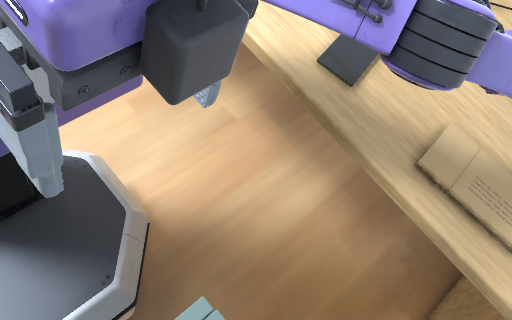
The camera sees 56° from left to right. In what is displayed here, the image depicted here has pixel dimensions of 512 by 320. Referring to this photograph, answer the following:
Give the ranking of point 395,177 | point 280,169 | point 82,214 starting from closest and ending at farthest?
point 395,177
point 82,214
point 280,169

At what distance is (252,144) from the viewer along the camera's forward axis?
1.574 metres

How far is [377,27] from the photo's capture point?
461 mm

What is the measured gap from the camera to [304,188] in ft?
5.076

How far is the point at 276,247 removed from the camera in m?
1.423

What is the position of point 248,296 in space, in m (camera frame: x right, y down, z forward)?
(-0.021, 0.378, 1.331)

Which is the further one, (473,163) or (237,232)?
(237,232)

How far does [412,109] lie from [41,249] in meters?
0.785

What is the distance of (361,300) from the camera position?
55.74 inches

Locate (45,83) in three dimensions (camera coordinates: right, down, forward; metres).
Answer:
(-0.203, -0.074, 0.465)

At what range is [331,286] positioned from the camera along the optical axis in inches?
55.57

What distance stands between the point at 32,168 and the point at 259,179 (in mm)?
1313

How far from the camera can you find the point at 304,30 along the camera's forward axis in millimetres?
804

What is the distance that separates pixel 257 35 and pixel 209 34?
2.063 feet

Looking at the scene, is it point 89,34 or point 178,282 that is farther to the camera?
point 178,282

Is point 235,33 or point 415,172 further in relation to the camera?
point 415,172

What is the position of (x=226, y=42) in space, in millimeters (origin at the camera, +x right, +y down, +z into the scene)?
(-11, -42, 172)

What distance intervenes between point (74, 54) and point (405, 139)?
0.662 meters

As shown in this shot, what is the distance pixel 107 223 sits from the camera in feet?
3.508

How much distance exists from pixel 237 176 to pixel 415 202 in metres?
0.856

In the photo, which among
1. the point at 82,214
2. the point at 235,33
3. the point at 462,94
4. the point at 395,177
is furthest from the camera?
the point at 82,214

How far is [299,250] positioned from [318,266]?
7.3 cm

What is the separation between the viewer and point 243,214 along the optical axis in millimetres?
1446
